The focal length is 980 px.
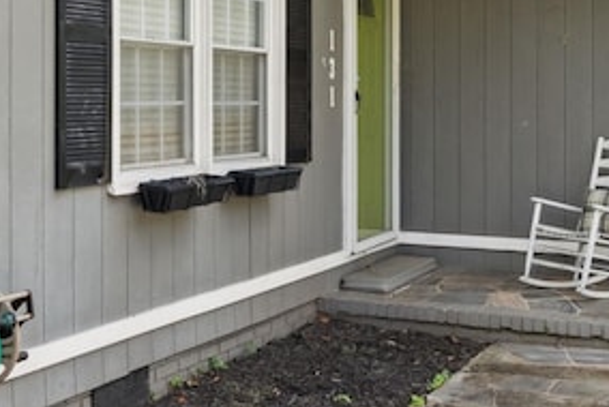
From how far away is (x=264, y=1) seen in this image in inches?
204

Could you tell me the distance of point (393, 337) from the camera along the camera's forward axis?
18.3 feet

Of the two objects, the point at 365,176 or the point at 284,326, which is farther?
the point at 365,176

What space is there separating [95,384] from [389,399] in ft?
4.32

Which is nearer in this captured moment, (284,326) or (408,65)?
(284,326)

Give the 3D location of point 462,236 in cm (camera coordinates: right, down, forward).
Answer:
(106, 22, 659)

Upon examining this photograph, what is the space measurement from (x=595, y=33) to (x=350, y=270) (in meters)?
2.15

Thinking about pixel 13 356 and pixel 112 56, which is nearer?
pixel 13 356

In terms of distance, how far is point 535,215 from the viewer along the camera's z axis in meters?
6.07

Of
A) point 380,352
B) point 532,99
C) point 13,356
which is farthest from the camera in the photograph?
point 532,99

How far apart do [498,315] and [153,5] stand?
99.4 inches

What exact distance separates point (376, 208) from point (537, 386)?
2.41m

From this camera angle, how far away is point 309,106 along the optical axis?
560 centimetres

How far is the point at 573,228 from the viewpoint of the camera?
6.27 m

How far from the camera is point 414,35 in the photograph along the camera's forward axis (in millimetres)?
6579

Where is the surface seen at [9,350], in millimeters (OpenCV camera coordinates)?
(-980, 484, 3372)

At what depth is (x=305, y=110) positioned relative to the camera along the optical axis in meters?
5.54

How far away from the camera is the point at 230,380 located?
15.8ft

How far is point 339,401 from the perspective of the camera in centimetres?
452

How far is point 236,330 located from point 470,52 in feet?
8.39

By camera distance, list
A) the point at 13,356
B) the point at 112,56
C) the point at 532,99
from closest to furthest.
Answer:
1. the point at 13,356
2. the point at 112,56
3. the point at 532,99

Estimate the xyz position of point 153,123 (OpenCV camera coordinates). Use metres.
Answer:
(-0.68, -0.37, 4.47)

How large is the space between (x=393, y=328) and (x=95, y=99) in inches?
97.0
